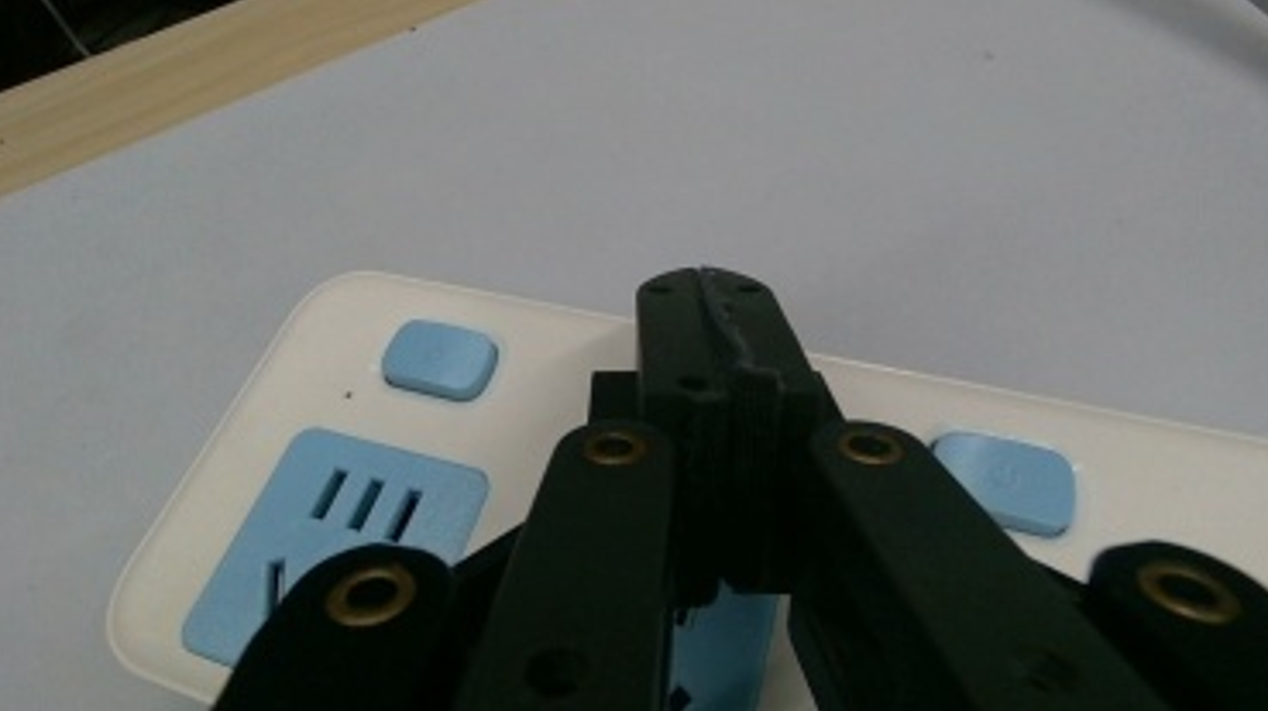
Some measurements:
Q: Sliding the small blue switch button seen at (x=441, y=355) toward the white power strip? Push it right or left, as the camera sees it?
A: Right.
Q: To get the white power strip centred in the shot as soon as possible, should the camera turn right or left?
A: Right.
